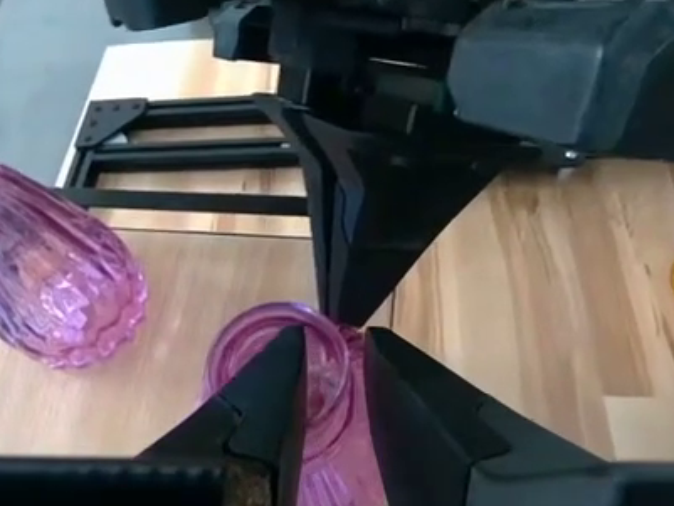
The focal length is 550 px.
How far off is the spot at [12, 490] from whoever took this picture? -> That's 3.2 centimetres.
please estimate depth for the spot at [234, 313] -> 25.8 centimetres or so.
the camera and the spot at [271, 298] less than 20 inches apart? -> Yes
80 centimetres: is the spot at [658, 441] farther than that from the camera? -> No
